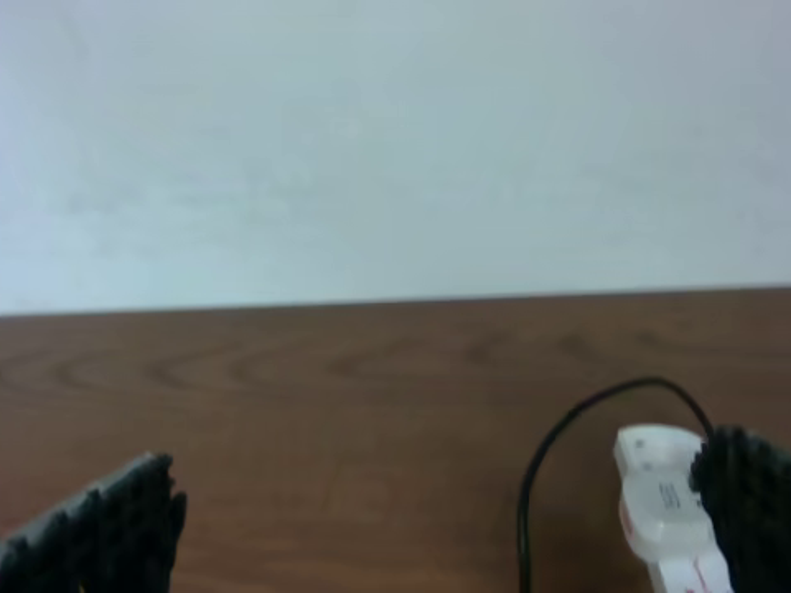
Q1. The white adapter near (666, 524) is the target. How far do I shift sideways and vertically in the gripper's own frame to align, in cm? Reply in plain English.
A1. To center the white adapter near (666, 524) on the tool axis, the gripper moves 14.4 cm right and 18.1 cm down.

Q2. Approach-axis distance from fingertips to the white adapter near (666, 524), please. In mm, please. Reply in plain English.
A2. The fingertips would draw level with the white adapter near (666, 524) after a forward move of 156 mm.

